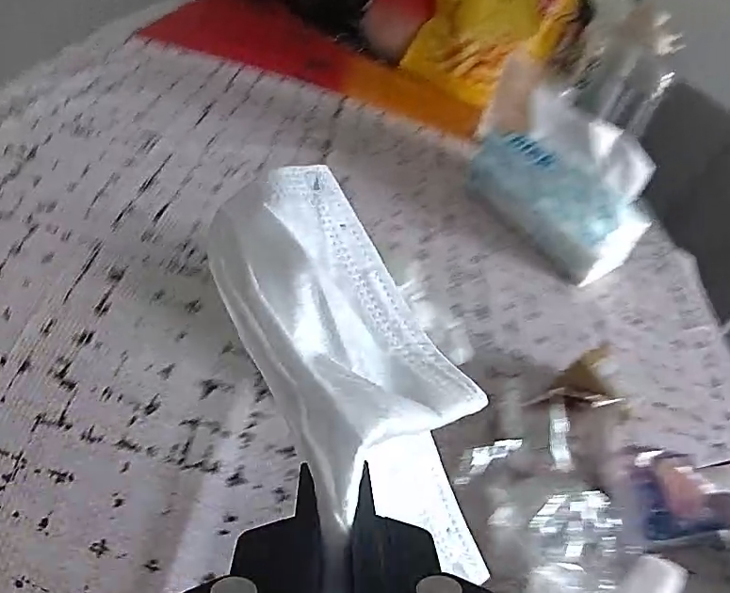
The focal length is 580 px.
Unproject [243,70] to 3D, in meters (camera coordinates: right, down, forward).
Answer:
(-0.116, -0.224, 0.532)

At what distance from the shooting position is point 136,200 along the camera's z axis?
32.4 centimetres

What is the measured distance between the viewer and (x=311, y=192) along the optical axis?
16.9cm

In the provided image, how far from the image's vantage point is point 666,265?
564 millimetres

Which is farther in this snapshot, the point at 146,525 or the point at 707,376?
the point at 707,376

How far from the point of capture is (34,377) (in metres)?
0.21

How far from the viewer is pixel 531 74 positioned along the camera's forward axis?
1.806 feet

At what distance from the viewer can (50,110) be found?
36.9cm

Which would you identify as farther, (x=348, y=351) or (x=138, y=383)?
(x=138, y=383)

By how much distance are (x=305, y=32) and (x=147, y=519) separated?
671mm

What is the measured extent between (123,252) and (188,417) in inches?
4.26

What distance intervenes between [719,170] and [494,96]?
0.56 metres

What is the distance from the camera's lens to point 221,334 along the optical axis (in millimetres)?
270

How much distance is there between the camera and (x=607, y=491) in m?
0.27

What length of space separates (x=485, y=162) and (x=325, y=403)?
1.287 feet

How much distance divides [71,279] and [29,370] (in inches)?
2.39

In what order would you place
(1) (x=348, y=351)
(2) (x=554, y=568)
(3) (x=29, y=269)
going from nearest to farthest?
(1) (x=348, y=351) < (2) (x=554, y=568) < (3) (x=29, y=269)

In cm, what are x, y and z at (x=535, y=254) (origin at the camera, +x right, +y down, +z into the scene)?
(13.6, -3.4, 45.1)

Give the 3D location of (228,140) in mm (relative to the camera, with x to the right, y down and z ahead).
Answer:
(-100, -117, 414)

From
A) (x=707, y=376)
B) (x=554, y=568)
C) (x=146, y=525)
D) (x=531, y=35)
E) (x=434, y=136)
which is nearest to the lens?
(x=146, y=525)

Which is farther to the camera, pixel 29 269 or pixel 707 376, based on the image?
pixel 707 376

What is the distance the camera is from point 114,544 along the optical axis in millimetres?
177

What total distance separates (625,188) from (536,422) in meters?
0.26
